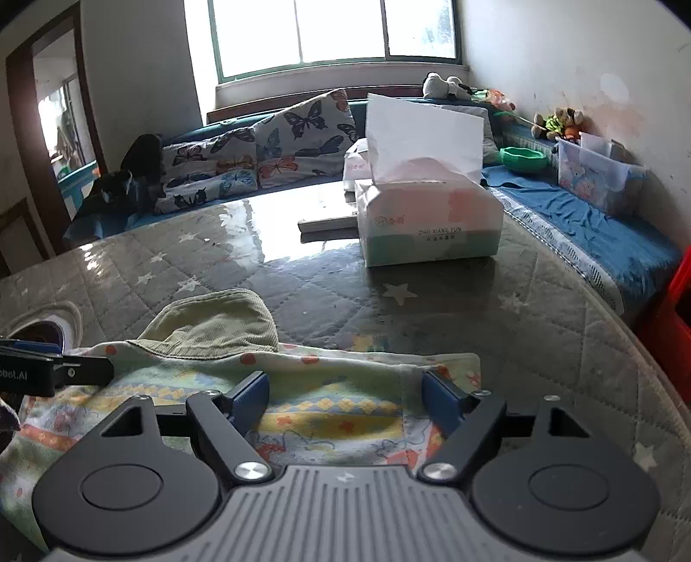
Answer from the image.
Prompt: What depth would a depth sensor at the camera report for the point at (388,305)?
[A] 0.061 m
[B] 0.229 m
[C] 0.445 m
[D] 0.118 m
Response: [B] 0.229 m

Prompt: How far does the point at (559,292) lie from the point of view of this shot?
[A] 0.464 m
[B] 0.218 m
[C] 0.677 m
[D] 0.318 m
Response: [B] 0.218 m

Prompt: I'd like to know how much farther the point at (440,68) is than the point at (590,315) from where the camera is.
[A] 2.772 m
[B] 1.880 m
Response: [B] 1.880 m

